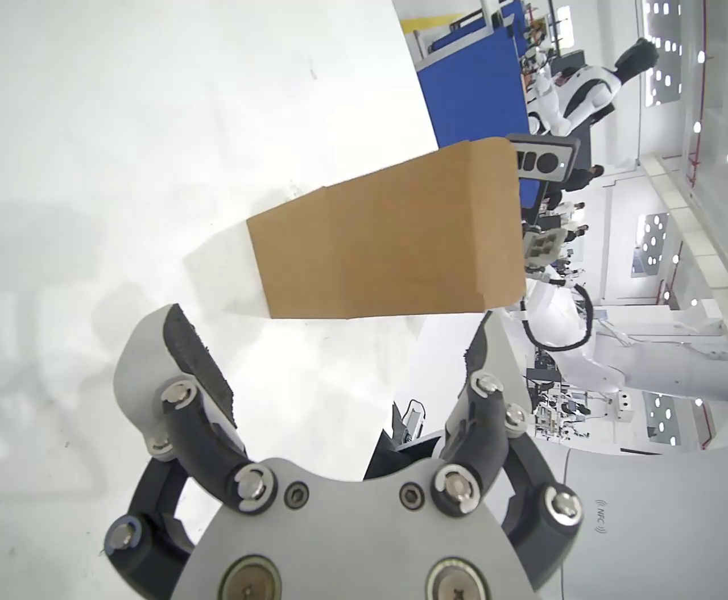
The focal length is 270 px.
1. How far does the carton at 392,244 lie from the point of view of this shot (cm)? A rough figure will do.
14 cm
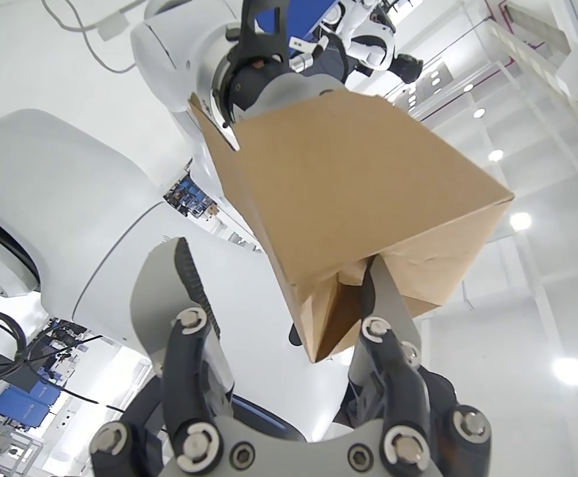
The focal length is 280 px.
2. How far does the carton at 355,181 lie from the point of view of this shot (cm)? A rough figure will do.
11 cm
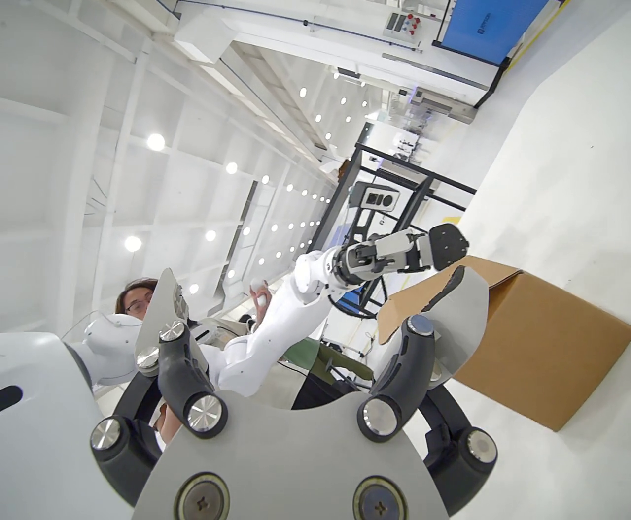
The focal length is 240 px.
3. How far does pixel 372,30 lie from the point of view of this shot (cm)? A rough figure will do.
260 cm
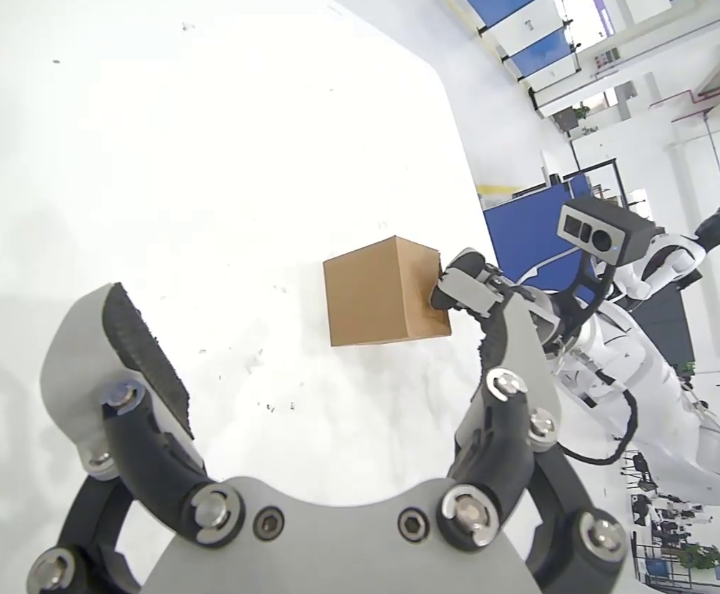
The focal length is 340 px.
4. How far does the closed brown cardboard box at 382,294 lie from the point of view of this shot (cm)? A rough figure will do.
28 cm
